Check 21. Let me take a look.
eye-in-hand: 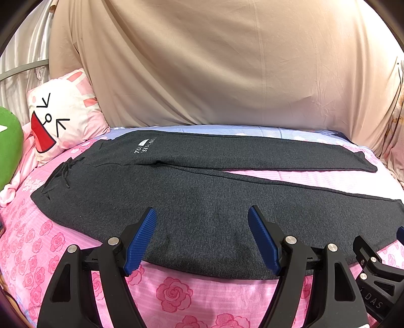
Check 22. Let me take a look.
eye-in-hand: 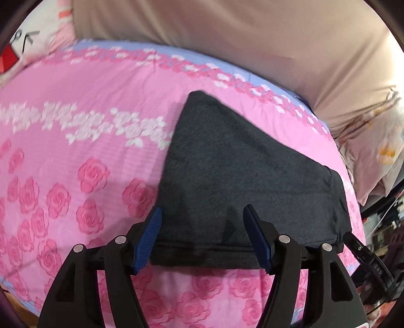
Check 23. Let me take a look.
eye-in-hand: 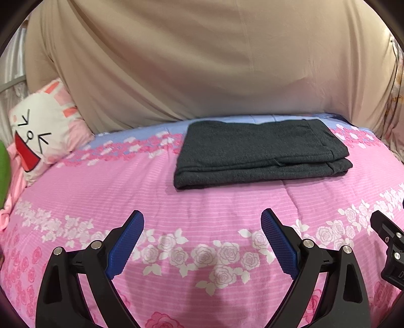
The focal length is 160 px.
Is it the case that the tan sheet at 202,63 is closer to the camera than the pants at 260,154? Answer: No
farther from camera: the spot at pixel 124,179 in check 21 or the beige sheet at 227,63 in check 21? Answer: The beige sheet at 227,63 in check 21
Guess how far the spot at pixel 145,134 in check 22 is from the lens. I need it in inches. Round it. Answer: Around 7 inches
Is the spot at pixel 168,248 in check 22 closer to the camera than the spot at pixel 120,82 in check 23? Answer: Yes
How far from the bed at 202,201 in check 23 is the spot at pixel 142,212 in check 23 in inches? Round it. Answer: Around 3 inches
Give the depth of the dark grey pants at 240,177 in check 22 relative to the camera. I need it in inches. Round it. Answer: Around 7 inches
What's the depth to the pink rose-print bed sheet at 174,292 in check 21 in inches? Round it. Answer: Around 5 inches
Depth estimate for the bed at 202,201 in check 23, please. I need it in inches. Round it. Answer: Around 8 inches
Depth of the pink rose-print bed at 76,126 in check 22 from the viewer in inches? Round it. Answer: Around 6 inches
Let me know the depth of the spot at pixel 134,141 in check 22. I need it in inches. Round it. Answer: Around 7 inches
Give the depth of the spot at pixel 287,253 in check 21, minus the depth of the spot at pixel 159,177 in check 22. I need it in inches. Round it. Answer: -4 inches
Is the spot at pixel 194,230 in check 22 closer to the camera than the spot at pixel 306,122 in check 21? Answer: Yes
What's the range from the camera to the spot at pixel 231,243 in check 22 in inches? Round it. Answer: Around 5 inches
